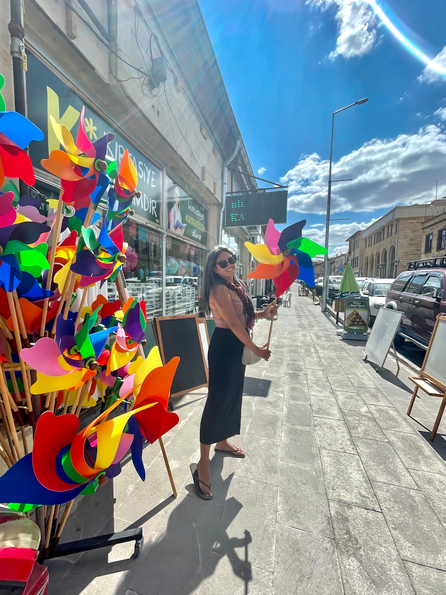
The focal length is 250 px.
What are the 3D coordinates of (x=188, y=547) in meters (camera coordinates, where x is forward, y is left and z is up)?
(1.46, 0.20, -1.44)

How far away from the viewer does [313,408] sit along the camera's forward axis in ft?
10.3

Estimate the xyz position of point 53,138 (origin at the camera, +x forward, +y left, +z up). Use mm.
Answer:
(2119, 1415, 1328)

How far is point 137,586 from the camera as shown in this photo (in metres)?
1.26

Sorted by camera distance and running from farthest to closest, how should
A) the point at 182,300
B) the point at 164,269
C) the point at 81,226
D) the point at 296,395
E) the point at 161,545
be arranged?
the point at 182,300 > the point at 164,269 > the point at 296,395 > the point at 161,545 > the point at 81,226

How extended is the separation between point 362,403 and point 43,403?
3471 millimetres

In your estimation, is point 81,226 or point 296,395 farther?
point 296,395

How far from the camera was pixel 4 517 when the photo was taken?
0.98 metres

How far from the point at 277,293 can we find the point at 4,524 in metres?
1.89

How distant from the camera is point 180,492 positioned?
6.08 feet

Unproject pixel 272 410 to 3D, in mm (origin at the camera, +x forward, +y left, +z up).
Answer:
(3049, -600, -1361)

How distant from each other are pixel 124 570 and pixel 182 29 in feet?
20.4

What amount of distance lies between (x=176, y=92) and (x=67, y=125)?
2.81 meters

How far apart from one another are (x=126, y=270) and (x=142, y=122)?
208cm

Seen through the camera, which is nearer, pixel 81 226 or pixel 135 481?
pixel 81 226

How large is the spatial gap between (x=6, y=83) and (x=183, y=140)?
3.30m

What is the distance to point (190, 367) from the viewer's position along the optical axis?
10.8 ft

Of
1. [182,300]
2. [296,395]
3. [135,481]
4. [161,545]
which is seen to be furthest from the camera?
[182,300]

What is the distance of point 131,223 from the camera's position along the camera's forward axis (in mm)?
3738

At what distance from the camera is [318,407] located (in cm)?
316

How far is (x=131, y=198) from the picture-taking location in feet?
4.36

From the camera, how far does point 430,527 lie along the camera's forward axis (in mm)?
1606

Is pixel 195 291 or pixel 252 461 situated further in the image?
pixel 195 291
